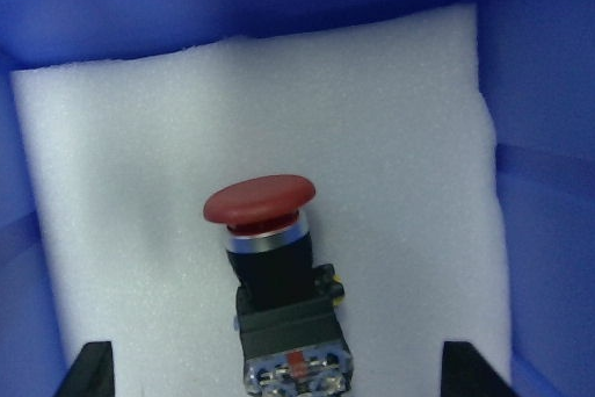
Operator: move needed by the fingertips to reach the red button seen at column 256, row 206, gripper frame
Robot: Travel 0.8 centimeters left, 4.2 centimeters up and 1.2 centimeters forward.
